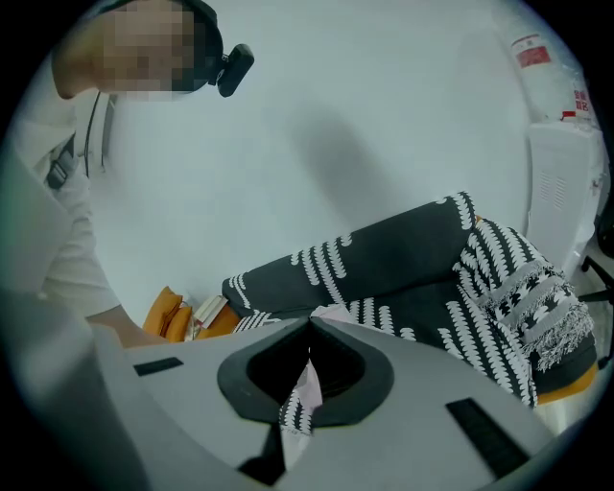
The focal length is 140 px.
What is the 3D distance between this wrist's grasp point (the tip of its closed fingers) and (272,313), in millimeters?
887

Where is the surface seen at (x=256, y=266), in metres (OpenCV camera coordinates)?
(-0.309, 0.118, 0.823)

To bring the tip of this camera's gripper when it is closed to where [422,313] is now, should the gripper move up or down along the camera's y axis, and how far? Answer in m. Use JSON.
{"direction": "down", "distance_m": 0.181}

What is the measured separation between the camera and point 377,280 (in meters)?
0.554

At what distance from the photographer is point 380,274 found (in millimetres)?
542

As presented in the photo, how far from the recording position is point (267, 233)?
0.683m

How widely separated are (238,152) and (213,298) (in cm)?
95.0

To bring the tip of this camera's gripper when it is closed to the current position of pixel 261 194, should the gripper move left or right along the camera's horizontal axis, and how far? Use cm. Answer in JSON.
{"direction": "left", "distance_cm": 19.7}

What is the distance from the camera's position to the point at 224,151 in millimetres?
510

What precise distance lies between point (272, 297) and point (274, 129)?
2.698 ft

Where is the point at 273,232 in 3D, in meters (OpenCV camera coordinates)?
(-0.166, -0.064, 0.670)

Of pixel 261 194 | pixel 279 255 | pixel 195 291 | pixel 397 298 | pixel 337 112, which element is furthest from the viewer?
pixel 195 291

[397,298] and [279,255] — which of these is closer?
[397,298]

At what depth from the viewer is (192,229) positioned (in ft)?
2.658

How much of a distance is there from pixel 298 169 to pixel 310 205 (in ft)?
0.480

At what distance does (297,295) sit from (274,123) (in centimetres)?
77.6

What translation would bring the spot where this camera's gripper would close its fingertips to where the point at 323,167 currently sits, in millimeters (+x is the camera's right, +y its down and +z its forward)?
(59, -334, 371)

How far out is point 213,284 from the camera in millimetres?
1049

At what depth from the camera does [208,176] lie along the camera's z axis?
59.1 centimetres

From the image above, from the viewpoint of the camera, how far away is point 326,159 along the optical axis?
0.461m

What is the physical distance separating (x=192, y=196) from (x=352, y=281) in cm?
96.1

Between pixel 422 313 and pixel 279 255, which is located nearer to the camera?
pixel 422 313

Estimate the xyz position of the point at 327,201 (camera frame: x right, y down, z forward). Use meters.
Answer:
(0.071, -0.170, 0.542)

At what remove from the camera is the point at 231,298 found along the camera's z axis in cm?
95.8

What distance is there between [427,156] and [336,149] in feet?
1.036

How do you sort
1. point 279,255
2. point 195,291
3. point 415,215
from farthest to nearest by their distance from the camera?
point 195,291 → point 279,255 → point 415,215

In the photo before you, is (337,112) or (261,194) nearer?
(337,112)
